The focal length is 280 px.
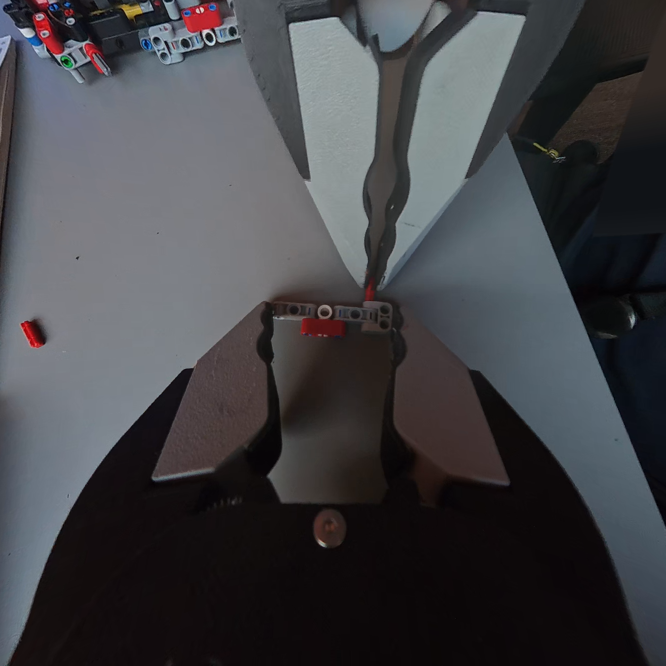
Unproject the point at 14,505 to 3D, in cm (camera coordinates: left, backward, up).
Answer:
(14.8, -13.0, -8.0)

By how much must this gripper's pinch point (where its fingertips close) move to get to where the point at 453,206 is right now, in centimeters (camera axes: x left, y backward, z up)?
(-7.3, -1.7, 6.1)

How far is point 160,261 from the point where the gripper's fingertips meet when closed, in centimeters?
10.2

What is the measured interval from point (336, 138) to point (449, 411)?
94 millimetres

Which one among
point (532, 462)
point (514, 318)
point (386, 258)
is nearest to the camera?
point (532, 462)

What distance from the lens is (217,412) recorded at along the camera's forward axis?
76 millimetres

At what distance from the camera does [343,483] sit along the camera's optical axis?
13.4cm

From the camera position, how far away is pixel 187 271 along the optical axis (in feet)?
0.518

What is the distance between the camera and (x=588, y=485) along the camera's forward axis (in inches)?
5.28

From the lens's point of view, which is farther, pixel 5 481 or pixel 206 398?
pixel 5 481

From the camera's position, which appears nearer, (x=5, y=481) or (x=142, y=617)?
(x=142, y=617)

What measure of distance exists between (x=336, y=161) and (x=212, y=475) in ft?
0.341

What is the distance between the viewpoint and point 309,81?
0.084 metres

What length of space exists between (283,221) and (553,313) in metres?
0.161

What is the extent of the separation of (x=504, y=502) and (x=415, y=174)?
102 mm

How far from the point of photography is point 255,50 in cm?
7.9

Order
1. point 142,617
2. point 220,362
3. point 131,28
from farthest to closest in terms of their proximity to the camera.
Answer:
point 131,28 → point 220,362 → point 142,617

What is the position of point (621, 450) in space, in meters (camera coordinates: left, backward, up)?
(-0.142, -0.138, -0.058)

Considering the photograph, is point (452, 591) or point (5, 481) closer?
point (452, 591)

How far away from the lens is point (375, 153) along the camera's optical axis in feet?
0.320

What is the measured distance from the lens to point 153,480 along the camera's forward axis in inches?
2.39

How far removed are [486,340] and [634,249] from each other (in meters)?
0.141

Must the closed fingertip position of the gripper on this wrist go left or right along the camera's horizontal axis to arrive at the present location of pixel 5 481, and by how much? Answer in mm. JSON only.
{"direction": "left", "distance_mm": 155}

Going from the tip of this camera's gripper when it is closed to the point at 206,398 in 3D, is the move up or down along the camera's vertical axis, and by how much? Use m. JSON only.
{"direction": "down", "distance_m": 0.034}

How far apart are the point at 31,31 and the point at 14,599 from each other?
0.309 m

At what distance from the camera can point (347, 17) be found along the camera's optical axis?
0.268ft

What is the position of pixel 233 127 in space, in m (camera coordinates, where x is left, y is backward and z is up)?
(0.064, -0.181, 0.133)
